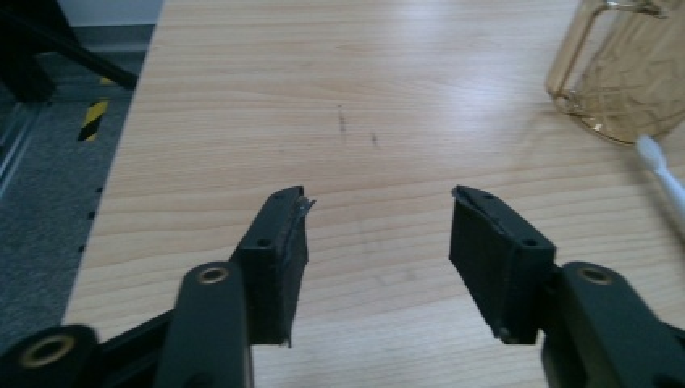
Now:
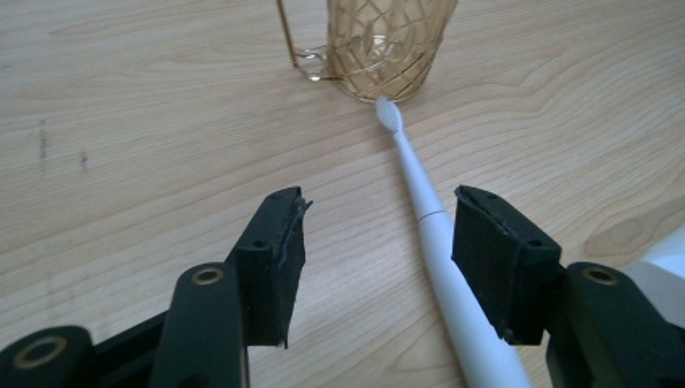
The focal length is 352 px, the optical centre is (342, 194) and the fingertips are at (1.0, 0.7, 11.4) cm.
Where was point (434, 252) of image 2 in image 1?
out of view
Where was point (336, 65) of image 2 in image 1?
[591, 105]
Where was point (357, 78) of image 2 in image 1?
[609, 119]
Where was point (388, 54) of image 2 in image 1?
[650, 102]
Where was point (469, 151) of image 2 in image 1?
out of view
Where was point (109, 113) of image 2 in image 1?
[388, 109]
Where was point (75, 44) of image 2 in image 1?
[356, 57]
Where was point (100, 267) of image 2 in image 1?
[399, 222]
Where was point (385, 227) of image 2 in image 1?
[652, 250]
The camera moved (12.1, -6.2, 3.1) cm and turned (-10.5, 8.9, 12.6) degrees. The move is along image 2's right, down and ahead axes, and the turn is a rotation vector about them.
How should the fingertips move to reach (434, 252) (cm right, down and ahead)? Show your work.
In image 1: out of view, so can't triangulate
Depth: about 17.5 cm
Right of the camera = (x - centre x) * depth / focal length = (434 - 342) * 17.5 / 352 = 4.6 cm
Down from the camera = (y - centre y) * depth / focal length = (252 - 194) * 17.5 / 352 = 2.9 cm
Offset = (right, down, depth) - fingertips = (4.6, 2.9, 17.5) - (1.0, 0.7, 11.4) = (3.6, 2.2, 6.1) cm
Between the fingers? no
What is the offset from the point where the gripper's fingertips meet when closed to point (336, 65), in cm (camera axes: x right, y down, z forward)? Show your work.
In image 1: (591, 105)
Lens distortion: small
Corrected for the turn = (591, 105) rotated by (10.5, -8.9, -12.6) degrees = (501, -3)
Disparity in x = 501 - 336 = 165 px
Pixels from centre = 501 - 342 = 159 px
Depth = (focal length * move right - pixels from centre * move ahead) / disparity = (352 * 12.1 - 159 * 3.1) / 165 = (4259.2 - 492.9) / 165 = 3766.3 / 165 = 22.8 cm
Right of the camera = (x - centre x) * depth / focal length = (336 - 342) * 22.8 / 352 = -0.4 cm
Down from the camera = (y - centre y) * depth / focal length = (65 - 194) * 22.8 / 352 = -8.4 cm
Offset = (right, down, depth) - fingertips = (-0.4, -8.4, 22.8) - (1.0, 0.7, 11.4) = (-1.4, -9.1, 11.4) cm
Between the fingers? no
